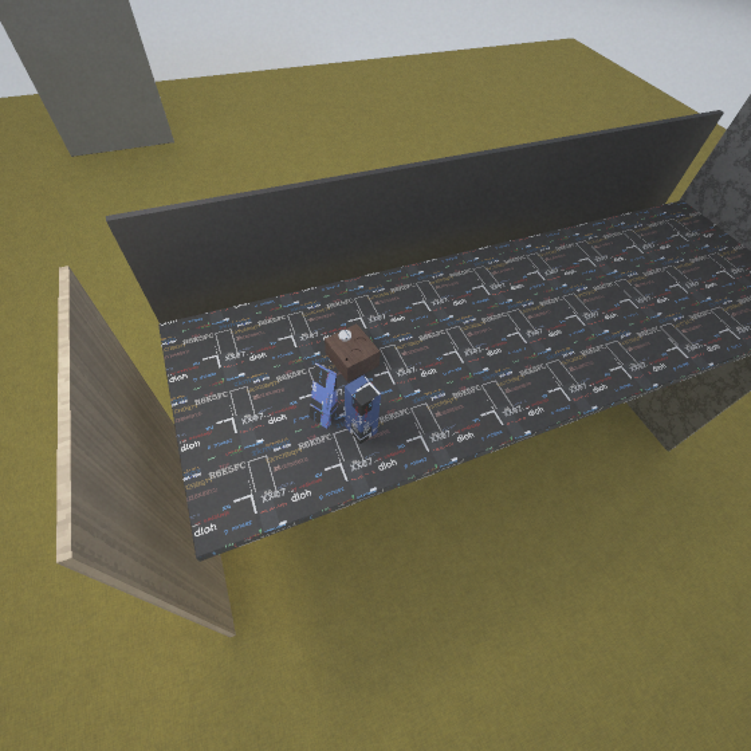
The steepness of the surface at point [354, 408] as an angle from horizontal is 89°.
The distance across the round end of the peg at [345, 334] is 0.03 metres.
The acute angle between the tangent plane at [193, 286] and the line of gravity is 0°.
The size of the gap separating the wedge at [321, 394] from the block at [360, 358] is 0.09 metres.
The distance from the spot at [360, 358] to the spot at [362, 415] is 0.21 metres.
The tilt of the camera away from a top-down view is 36°.
